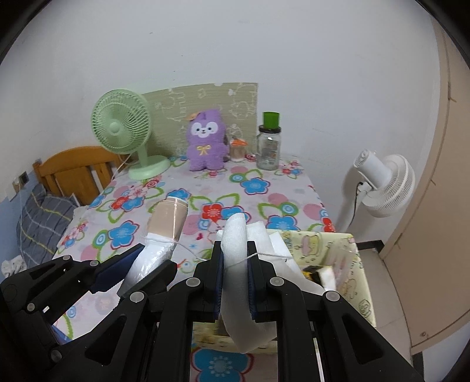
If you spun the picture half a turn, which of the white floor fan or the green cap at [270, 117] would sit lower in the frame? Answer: the green cap
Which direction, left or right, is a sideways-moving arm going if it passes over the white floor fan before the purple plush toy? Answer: left
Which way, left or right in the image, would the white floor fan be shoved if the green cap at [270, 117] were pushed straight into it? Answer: right
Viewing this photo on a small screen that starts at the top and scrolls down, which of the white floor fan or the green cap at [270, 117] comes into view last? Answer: the white floor fan
